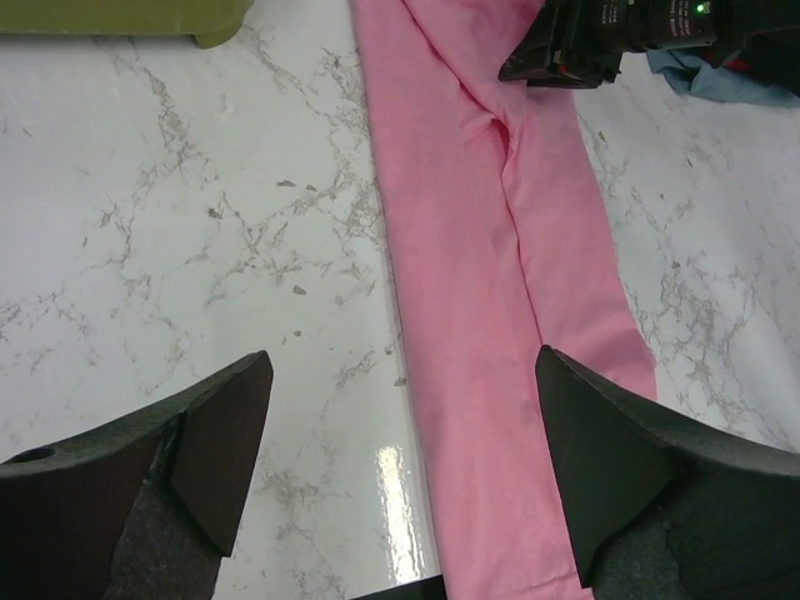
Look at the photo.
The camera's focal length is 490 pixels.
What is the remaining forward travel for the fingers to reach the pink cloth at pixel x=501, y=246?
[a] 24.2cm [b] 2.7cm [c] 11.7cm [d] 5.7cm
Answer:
a
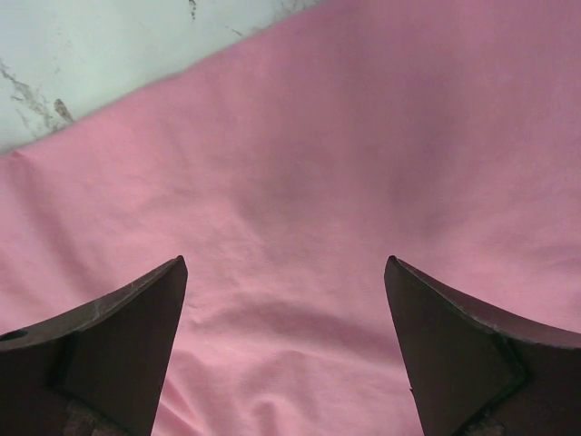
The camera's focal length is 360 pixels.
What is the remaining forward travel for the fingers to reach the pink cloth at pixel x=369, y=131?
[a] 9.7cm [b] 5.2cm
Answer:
b
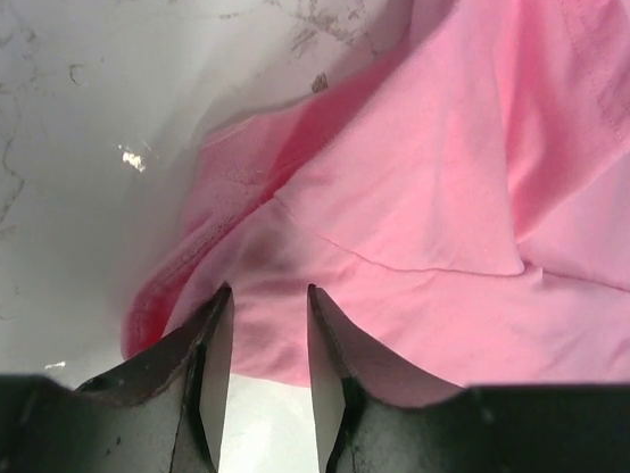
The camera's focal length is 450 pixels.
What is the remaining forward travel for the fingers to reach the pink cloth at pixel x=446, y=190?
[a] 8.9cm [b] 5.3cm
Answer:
b
